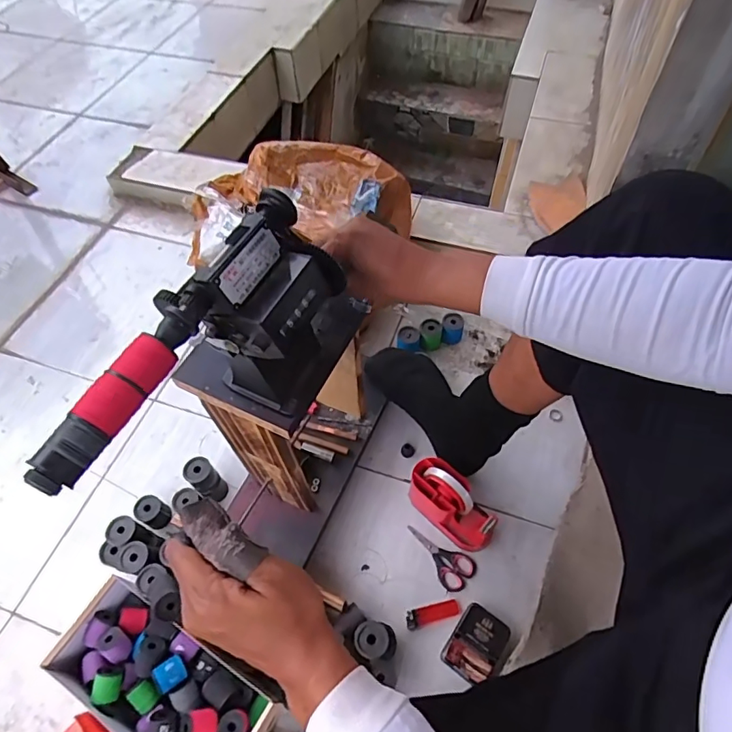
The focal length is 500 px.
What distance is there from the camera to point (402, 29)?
2183 mm

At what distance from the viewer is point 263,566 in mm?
354

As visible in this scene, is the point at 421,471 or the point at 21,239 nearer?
the point at 421,471

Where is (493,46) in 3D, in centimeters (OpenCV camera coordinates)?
(55.2, -138.2, 214.9)

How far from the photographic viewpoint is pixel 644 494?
1.603 ft

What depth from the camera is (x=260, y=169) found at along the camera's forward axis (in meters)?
1.02

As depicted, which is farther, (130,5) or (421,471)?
(130,5)

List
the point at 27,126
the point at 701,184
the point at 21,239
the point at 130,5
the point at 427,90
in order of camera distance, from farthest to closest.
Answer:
the point at 427,90 > the point at 130,5 > the point at 27,126 > the point at 21,239 > the point at 701,184

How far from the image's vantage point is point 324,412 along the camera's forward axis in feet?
2.85

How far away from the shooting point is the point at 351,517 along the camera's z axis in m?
0.84

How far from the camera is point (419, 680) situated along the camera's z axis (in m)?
0.71

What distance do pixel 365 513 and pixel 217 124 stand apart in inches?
50.22

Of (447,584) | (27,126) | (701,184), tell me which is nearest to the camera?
(701,184)

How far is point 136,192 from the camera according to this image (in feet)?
4.20

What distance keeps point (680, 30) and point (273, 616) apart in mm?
710

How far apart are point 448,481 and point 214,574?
467mm

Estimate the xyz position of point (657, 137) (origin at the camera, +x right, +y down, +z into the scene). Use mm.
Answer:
(383, -300, 653)

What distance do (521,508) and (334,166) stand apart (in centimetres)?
75.2

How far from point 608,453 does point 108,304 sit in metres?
1.04

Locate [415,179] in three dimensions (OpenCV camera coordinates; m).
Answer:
(0.237, -0.897, 2.392)

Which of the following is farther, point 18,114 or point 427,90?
point 427,90

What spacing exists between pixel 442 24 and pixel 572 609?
2377 millimetres

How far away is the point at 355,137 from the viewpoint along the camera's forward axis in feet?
7.84
